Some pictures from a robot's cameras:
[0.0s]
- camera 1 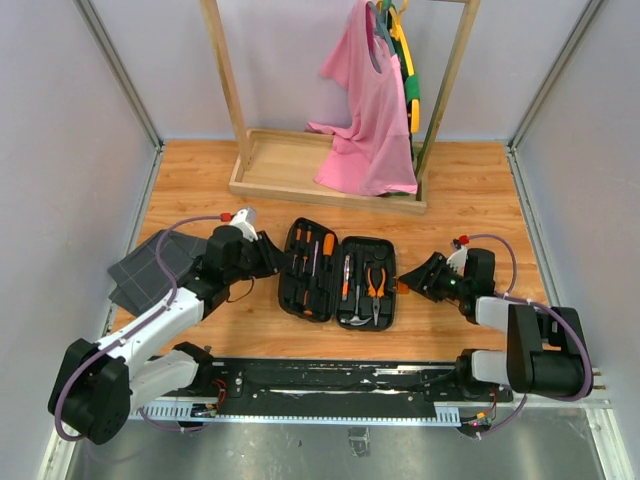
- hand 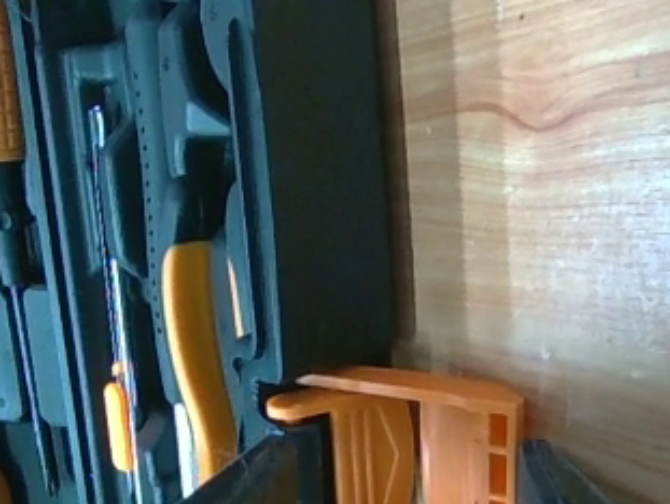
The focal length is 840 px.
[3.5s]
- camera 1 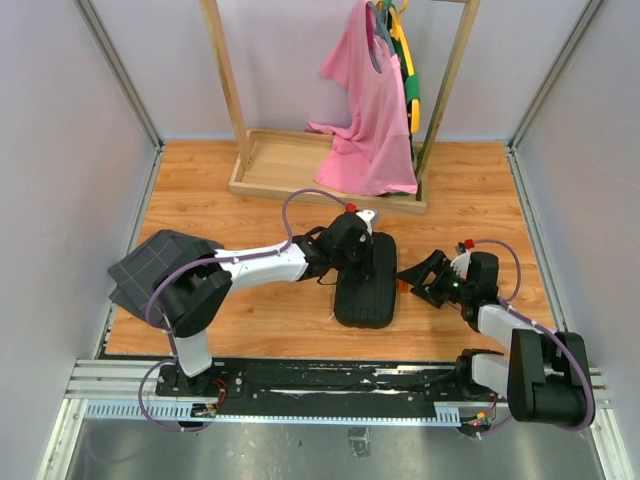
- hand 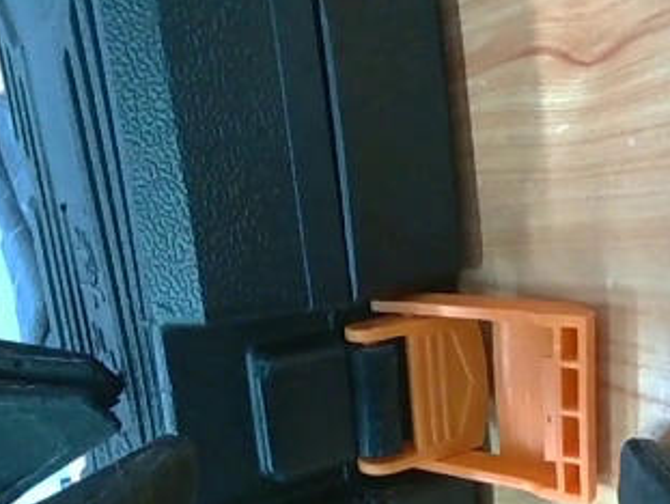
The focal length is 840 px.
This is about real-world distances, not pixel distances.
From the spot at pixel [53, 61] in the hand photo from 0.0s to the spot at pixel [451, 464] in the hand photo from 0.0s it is 14 centimeters.
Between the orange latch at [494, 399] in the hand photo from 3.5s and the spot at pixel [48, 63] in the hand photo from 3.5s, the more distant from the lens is the spot at pixel [48, 63] in the hand photo from 3.5s.
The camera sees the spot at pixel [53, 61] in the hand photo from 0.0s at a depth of 22 centimeters.
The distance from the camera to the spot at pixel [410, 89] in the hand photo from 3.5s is 16 centimeters.
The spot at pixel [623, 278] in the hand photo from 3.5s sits 14 centimeters from the camera.
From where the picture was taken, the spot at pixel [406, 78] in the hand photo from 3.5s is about 16 centimeters away.
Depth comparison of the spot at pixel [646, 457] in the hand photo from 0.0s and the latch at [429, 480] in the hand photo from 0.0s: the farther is the latch at [429, 480] in the hand photo from 0.0s.
